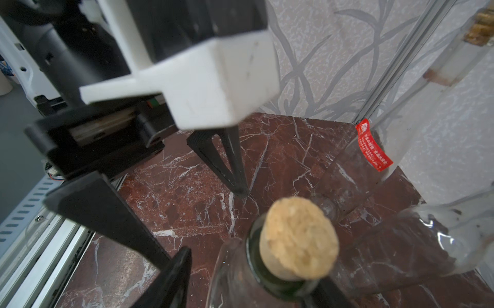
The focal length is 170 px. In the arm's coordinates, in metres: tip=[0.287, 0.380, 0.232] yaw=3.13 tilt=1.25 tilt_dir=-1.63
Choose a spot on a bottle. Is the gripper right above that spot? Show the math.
Bottle: at (433, 242)
Going straight down, the gripper lands at: (242, 254)
Error right in the image ≈ 0.168 m
Error up in the image ≈ 0.026 m
Image right, in the arm's axes = (cos(yaw), sin(yaw)) = (cos(3.13), sin(3.13)) = (-1.000, 0.012)
Image up, in the arm's axes = (-sin(yaw), cos(yaw)) = (-0.012, -1.000)
Move = error right * image right + error up * image up = 0.168 * (-1.000, 0.012) + 0.026 * (-0.012, -1.000) = (-0.168, -0.024) m
Target = tip + move = (0.287, 0.380) + (-0.168, -0.024) = (0.119, 0.356) m
Length of the move = sqrt((-0.168)^2 + (-0.024)^2) = 0.170 m
Lined up (within 0.02 m)? 0.170 >= 0.02, so no
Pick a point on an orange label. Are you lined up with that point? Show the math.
Orange label: at (378, 158)
Going straight down, the gripper lands at: (242, 254)
Error right in the image ≈ 0.186 m
Error up in the image ≈ 0.130 m
Image right, in the arm's axes = (cos(yaw), sin(yaw)) = (cos(3.13), sin(3.13)) = (-1.000, 0.012)
Image up, in the arm's axes = (-sin(yaw), cos(yaw)) = (-0.012, -1.000)
Move = error right * image right + error up * image up = 0.186 * (-1.000, 0.012) + 0.130 * (-0.012, -1.000) = (-0.188, -0.128) m
Target = tip + move = (0.287, 0.380) + (-0.188, -0.128) = (0.099, 0.252) m
Length of the move = sqrt((-0.188)^2 + (-0.128)^2) = 0.227 m
Lined up (within 0.02 m)? 0.227 >= 0.02, so no
